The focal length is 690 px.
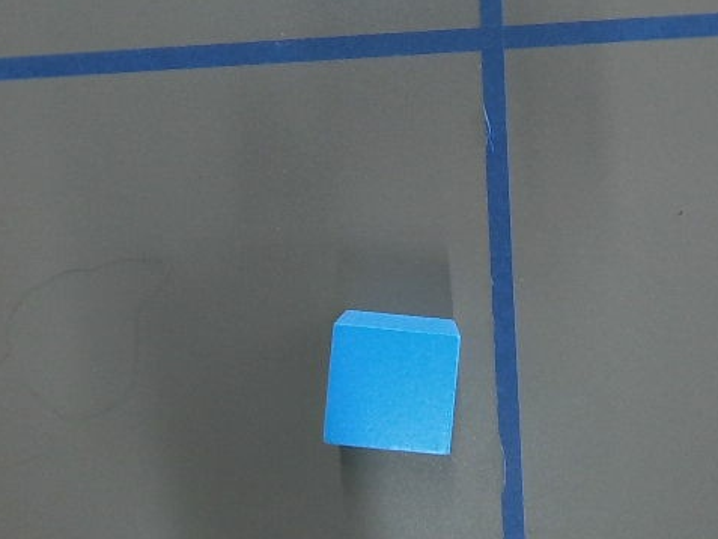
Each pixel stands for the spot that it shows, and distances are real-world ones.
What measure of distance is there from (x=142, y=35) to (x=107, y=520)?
227mm

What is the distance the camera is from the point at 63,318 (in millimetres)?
333

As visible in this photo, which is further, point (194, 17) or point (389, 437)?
point (194, 17)

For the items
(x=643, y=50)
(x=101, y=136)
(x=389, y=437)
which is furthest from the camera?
(x=101, y=136)

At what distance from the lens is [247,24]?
1.039 feet

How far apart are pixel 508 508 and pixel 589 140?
6.85 inches

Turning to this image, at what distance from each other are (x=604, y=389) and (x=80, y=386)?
0.244 meters

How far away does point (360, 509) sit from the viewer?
32.8cm

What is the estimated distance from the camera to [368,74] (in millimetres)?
313

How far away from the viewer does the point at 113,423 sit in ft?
1.098

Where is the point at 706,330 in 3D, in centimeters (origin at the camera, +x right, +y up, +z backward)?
(15.9, -2.8, -30.8)

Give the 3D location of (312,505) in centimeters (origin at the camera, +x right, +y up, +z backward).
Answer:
(-2.2, -11.1, -33.0)

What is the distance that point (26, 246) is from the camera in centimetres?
33.2

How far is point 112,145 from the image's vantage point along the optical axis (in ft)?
1.068

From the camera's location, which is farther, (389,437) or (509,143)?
(509,143)

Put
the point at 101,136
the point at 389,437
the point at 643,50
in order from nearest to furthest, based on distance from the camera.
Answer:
the point at 389,437, the point at 643,50, the point at 101,136

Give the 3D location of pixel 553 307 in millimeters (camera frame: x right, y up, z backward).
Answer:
(89, -18, -314)

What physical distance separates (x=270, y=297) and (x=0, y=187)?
13.4cm

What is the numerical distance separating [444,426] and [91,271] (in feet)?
0.586

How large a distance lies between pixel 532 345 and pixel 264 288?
127mm

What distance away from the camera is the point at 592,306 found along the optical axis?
1.024ft

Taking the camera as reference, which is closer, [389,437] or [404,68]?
[389,437]

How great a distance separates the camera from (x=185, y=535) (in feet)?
1.101
